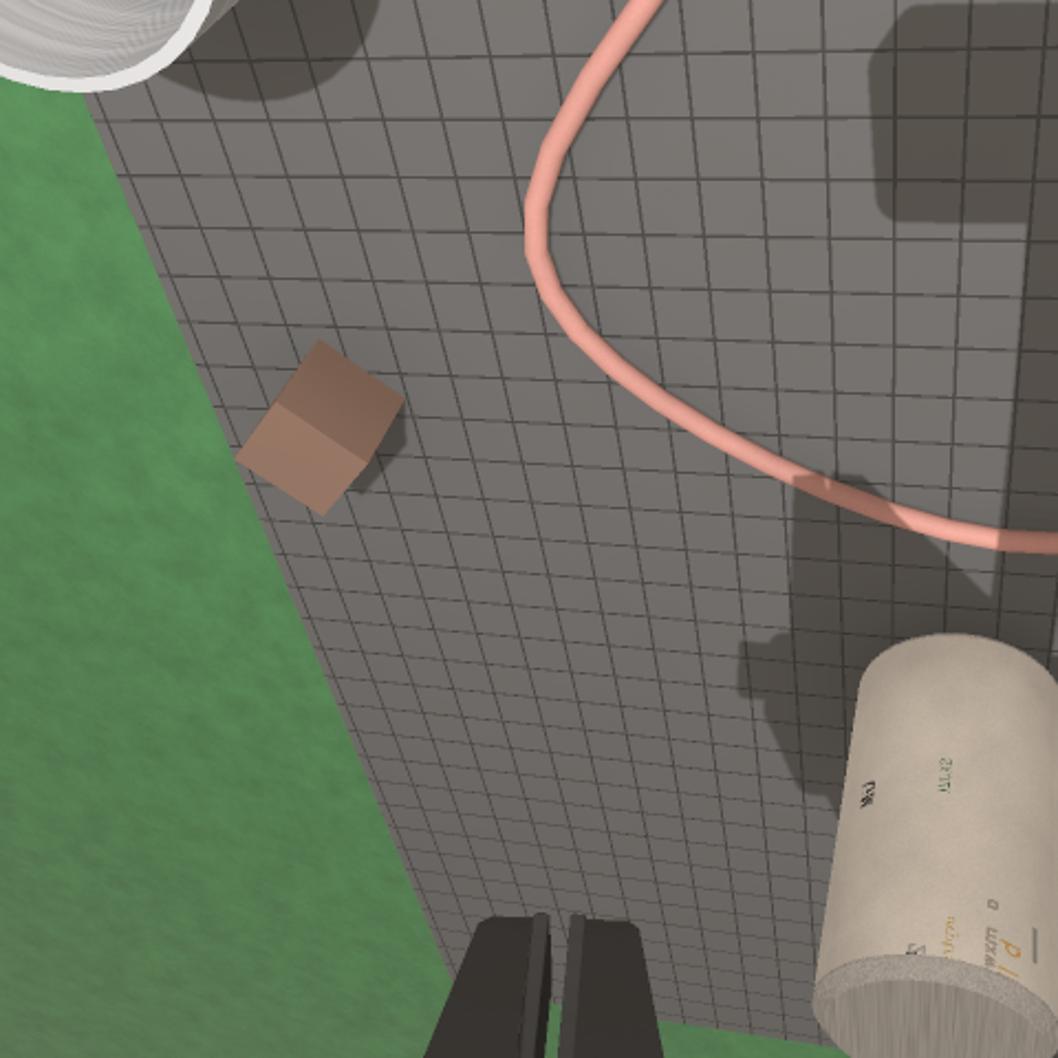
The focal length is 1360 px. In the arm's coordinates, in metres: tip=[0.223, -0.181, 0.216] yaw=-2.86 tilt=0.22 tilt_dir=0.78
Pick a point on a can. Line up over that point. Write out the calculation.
Can: pixel (948, 858)
Spot straight below the gripper: (842, 11)
Error right in the picture: about 0.060 m
Error up in the picture: about -0.190 m
Picture right, in the arm's axes = (cos(yaw), sin(yaw)) = (cos(-2.86), sin(-2.86)) = (-0.961, -0.278)
Picture up, in the arm's axes = (-sin(yaw), cos(yaw)) = (0.278, -0.961)
Move = error right * picture right + error up * picture up = 0.060 * (-0.961, -0.278) + (-0.190) * (0.278, -0.961) = (-0.110, 0.166) m
Goal = tip + move = (0.223, -0.181) + (-0.110, 0.166) = (0.113, -0.015) m
Length of the move = sqrt((-0.110)^2 + 0.166^2) = 0.199 m
Lined up before the move (within 0.02 m)? 0.199 >= 0.02, so no
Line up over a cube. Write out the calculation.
Cube: pixel (320, 428)
Spot straight below the gripper: (842, 11)
Error right in the picture: about -0.133 m
Error up in the picture: about -0.124 m
Picture right, in the arm's axes = (cos(yaw), sin(yaw)) = (cos(-2.86), sin(-2.86)) = (-0.961, -0.278)
Picture up, in the arm's axes = (-sin(yaw), cos(yaw)) = (0.278, -0.961)
Move = error right * picture right + error up * picture up = -0.133 * (-0.961, -0.278) + (-0.124) * (0.278, -0.961) = (0.093, 0.156) m
Goal = tip + move = (0.223, -0.181) + (0.093, 0.156) = (0.316, -0.025) m
Length of the move = sqrt(0.093^2 + 0.156^2) = 0.182 m
Lined up before the move (within 0.02 m)? 0.182 >= 0.02, so no
